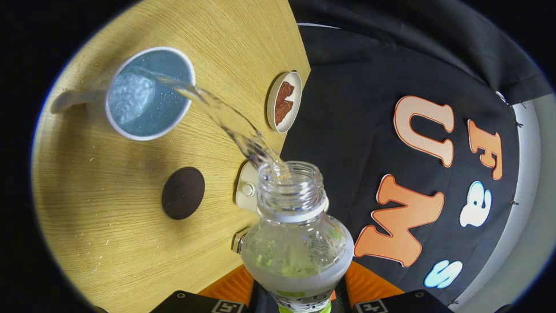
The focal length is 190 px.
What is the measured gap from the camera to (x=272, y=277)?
0.252 feet

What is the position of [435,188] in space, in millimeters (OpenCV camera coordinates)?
(599, 122, 521)

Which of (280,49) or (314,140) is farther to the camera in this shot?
(314,140)

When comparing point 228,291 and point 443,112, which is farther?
point 443,112

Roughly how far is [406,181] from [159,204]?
2.386 ft

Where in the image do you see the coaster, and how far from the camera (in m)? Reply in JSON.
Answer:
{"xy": [182, 192], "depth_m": 0.292}

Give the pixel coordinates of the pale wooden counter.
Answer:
(104, 234)

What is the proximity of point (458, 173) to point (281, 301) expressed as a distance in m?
0.849

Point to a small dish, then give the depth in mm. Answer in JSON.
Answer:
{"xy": [284, 101], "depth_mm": 548}

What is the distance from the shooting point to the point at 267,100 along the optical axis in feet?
1.612

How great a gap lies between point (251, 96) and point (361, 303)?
1.485 feet

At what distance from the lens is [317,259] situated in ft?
0.254

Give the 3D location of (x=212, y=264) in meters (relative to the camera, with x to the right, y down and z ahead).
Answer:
(-0.195, 0.333, 0.417)

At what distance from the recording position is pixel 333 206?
61.3cm

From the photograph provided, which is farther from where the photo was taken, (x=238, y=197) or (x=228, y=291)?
(x=238, y=197)

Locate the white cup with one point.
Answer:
(150, 92)

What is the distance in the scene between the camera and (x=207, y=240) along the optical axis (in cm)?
38.2

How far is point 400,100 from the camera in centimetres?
63.7

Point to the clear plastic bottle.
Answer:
(297, 240)

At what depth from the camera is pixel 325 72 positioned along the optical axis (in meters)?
0.756

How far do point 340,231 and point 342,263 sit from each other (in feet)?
0.069

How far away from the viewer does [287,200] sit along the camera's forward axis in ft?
0.256
